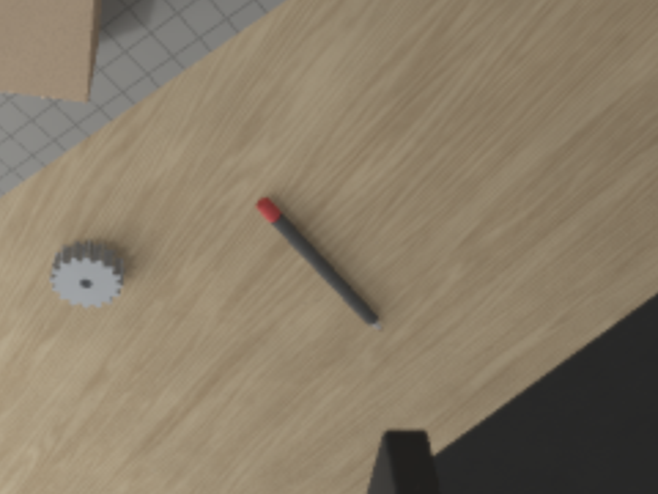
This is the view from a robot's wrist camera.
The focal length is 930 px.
the pen at x=316, y=262 observed depth (cm) ... 57.3
depth at the gear at x=86, y=273 (cm) ... 55.5
point x=612, y=407 camera range (cm) ... 187.7
point x=604, y=363 vs point x=393, y=168 closest ... point x=393, y=168
point x=226, y=297 depth (from camera) (cm) ... 60.2
